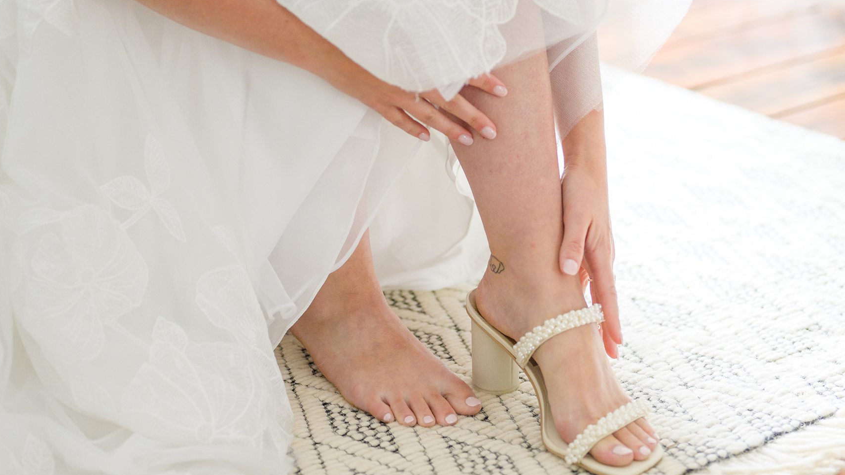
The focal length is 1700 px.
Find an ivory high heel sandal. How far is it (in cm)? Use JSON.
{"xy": [505, 379], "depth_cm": 146.6}
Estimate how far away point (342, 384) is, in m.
1.482
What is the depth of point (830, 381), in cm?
146.2
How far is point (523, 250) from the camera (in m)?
1.380
